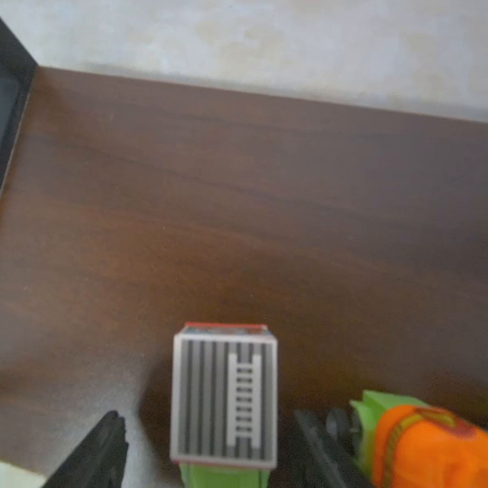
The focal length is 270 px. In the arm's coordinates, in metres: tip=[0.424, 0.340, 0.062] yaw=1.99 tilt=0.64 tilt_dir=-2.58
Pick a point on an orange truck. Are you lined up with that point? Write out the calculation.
Orange truck: at (437, 444)
Where the gripper would land if it went straight down: (224, 412)
Gap right in the picture ≈ 0.051 m
Gap up in the picture ≈ 0.005 m, after correcting for the viewing angle (in raw pixels, the point is below the landing spot)
Picture right, in the arm's axes = (cos(yaw), sin(yaw)) = (cos(1.99), sin(1.99)) = (-0.407, 0.913)
Picture up, in the arm's axes = (-sin(yaw), cos(yaw)) = (-0.913, -0.407)
Move = gap right × picture right + gap up × picture up = 0.051 × (-0.407, 0.913) + 0.005 × (-0.913, -0.407) = (-0.025, 0.045) m
Goal = tip + move = (0.424, 0.340) + (-0.025, 0.045) = (0.399, 0.385) m
Distance to move = √((-0.025)² + 0.045²) = 0.051 m
Lined up (within 0.02 m)? 0.051 ≥ 0.02, so no
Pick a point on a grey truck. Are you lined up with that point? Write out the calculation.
Grey truck: at (223, 397)
Where the gripper would land if it went straight down: (224, 412)
Gap right in the picture ≈ 0.001 m
Gap up in the picture ≈ 0.013 m
Picture right, in the arm's axes = (cos(yaw), sin(yaw)) = (cos(1.99), sin(1.99)) = (-0.407, 0.913)
Picture up, in the arm's axes = (-sin(yaw), cos(yaw)) = (-0.913, -0.407)
Move = gap right × picture right + gap up × picture up = 0.001 × (-0.407, 0.913) + 0.013 × (-0.913, -0.407) = (-0.012, -0.004) m
Goal = tip + move = (0.424, 0.340) + (-0.012, -0.004) = (0.412, 0.336) m
Distance to move = √((-0.012)² + (-0.004)²) = 0.013 m
Lined up (within 0.02 m)? 0.013 < 0.02, so yes
